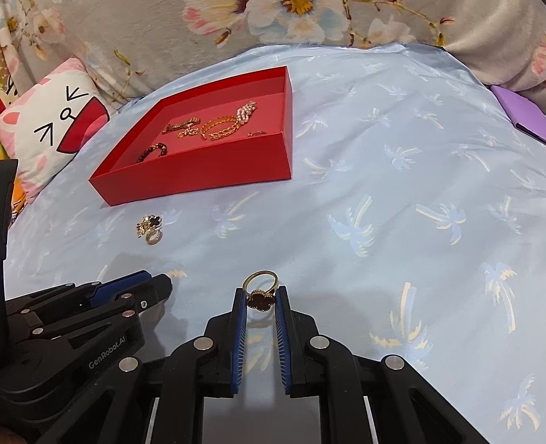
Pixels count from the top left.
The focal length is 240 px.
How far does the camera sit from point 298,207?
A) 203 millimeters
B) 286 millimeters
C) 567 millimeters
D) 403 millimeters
A)
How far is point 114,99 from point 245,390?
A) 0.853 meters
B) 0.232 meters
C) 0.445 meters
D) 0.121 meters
A)
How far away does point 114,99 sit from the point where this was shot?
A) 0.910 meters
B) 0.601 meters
B)
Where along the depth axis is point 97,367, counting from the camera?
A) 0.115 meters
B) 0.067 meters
B)
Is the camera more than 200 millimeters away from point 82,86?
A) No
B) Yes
B)
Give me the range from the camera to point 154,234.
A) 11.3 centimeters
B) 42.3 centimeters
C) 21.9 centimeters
C)
